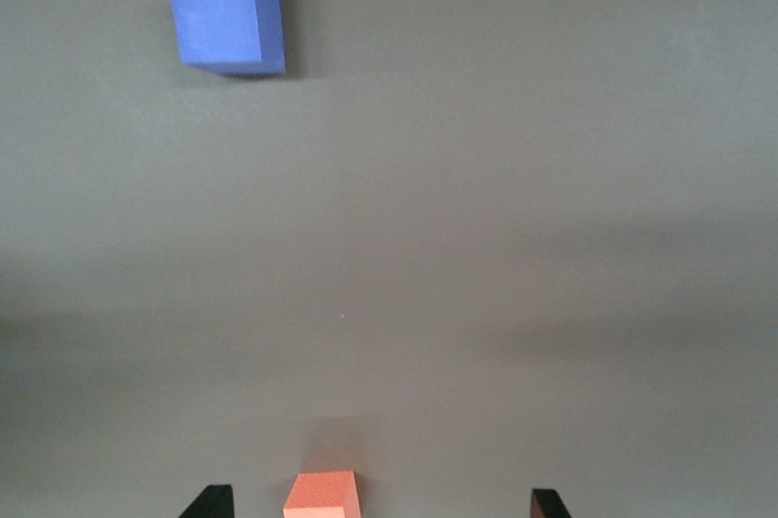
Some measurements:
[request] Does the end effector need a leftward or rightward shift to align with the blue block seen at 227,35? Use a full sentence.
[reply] With the gripper as reference, the blue block seen at 227,35 sits to the left.
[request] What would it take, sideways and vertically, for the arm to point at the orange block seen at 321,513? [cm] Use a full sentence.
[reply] Along its own axes, the gripper should go toward the orange block seen at 321,513 by 8.1 cm to the left and 17.0 cm down.
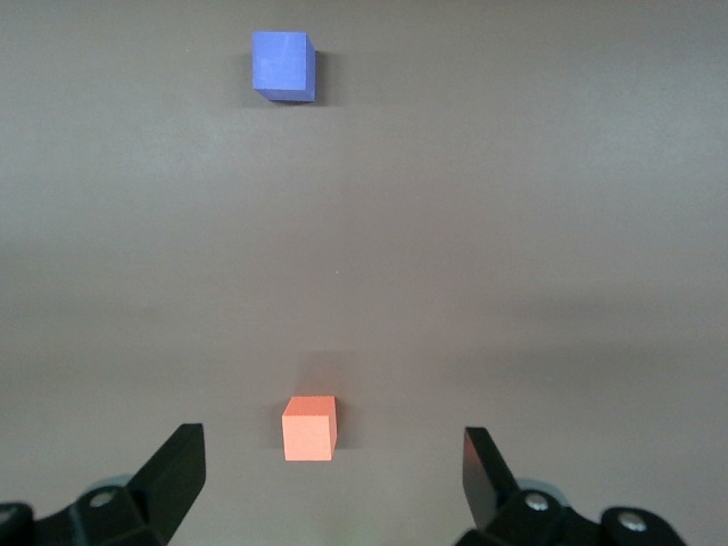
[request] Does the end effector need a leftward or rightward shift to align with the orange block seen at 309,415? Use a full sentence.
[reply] With the gripper as reference, the orange block seen at 309,415 sits to the left.
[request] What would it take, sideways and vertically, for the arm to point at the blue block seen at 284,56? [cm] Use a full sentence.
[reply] Along its own axes, the gripper should go toward the blue block seen at 284,56 by 7.6 cm to the left and 26.1 cm up.
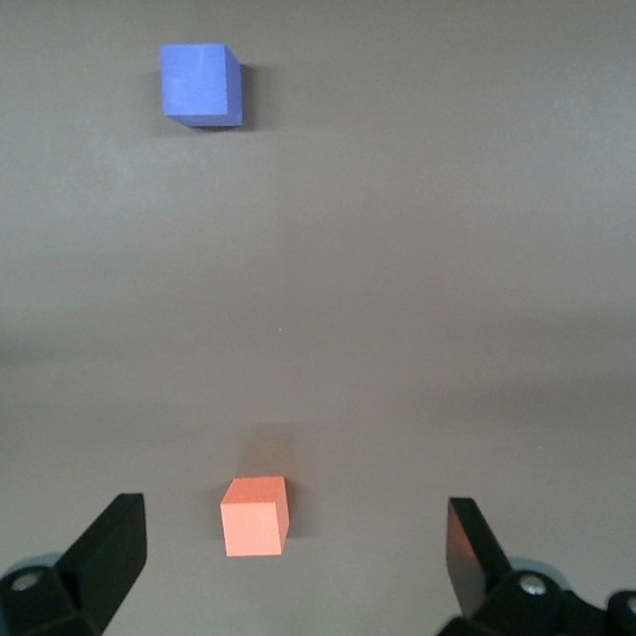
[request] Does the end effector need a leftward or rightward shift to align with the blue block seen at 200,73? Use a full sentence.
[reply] With the gripper as reference, the blue block seen at 200,73 sits to the left.
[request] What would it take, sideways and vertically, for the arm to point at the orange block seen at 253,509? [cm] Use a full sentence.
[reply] Along its own axes, the gripper should go toward the orange block seen at 253,509 by 7.2 cm to the left and 18.5 cm down.
